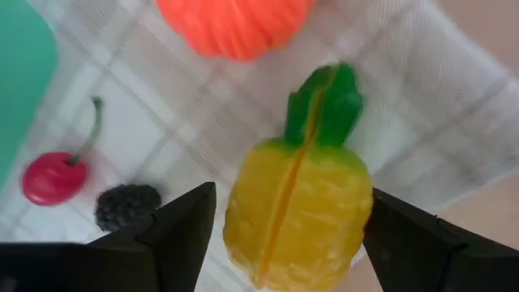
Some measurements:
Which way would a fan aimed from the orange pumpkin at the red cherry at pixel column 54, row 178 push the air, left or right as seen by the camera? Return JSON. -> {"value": "left"}
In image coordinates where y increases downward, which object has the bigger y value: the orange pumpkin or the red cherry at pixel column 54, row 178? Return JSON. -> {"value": "the red cherry"}
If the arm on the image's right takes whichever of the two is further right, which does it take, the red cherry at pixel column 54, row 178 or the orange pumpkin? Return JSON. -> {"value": "the orange pumpkin"}
